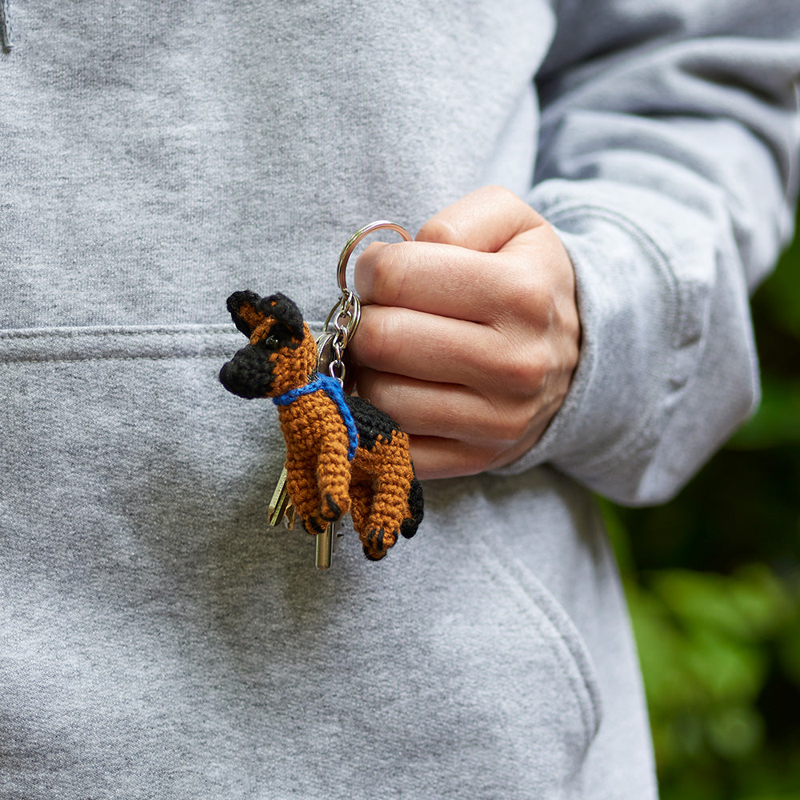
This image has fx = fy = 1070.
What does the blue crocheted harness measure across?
My estimate is 1.9 centimetres.
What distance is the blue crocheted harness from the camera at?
Looks like 29.0 centimetres.
